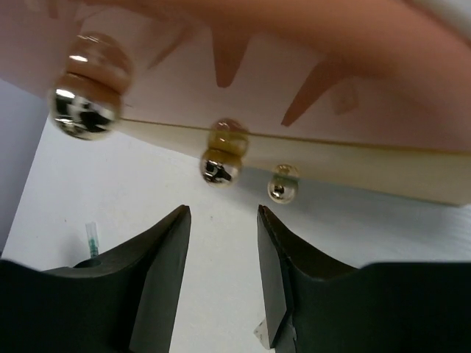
How far is the drawer knobs at pixel 219,168 from where the fingertips are? Give it in centimetres. Reply in plain English.
Approximately 2.4 cm.

